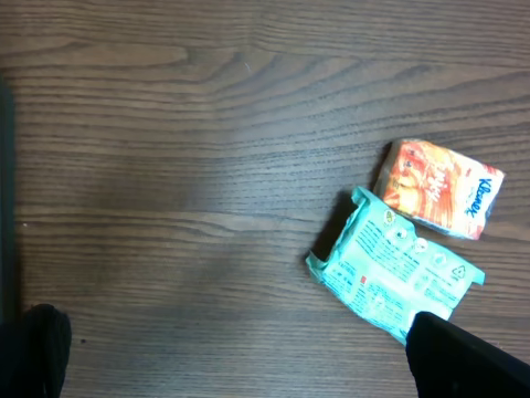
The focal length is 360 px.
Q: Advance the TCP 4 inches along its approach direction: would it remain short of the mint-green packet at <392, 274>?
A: Yes
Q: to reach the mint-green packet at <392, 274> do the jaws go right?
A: Yes
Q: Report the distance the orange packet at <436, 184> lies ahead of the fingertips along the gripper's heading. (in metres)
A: 0.158 metres more.
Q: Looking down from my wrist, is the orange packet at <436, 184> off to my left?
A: No
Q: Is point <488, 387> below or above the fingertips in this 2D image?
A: Point <488, 387> appears below the fingertips in the 2D image.
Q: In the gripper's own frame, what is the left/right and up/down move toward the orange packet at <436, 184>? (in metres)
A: Shift 0.141 metres right and 0.027 metres down.
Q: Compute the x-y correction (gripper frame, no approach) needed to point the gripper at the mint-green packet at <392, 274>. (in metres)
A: Go 0.111 metres right and 0.084 metres down.
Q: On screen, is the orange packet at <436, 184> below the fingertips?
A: No.
